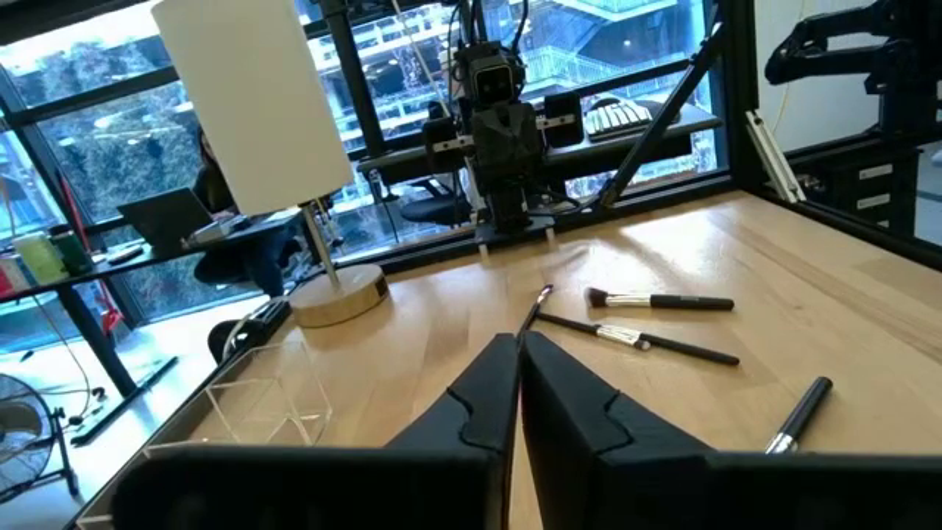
To open up the sideways distance to the makeup brush @ (599, 299), should the arm shift right or left as seen by the wrist camera?
Left.
In a y-up frame laid over the photo, is the y component of the offset vector from the makeup brush @ (599, 299) toward the silver ferrule @ (786, 442) positive or negative?
Negative.
Scanning upward from the bottom edge of the image, which of the makeup brush @ (599, 299) or the silver ferrule @ (786, 442) do you hit first?
The silver ferrule.
A robot ignoring depth compares the image sizes of the makeup brush @ (599, 299) and the silver ferrule @ (786, 442). Would it underestimate or overestimate the true size of the makeup brush @ (599, 299) relative to the silver ferrule @ (786, 442)?
Underestimate.
After rotating the frame by 180°, which direction from the silver ferrule @ (786, 442), left or right, would you look to find the makeup brush @ (599, 299)?
Right.
Rebuilding this photo as paper cutout layers, should the silver ferrule @ (786, 442) be placed behind the makeup brush @ (599, 299)?
No.
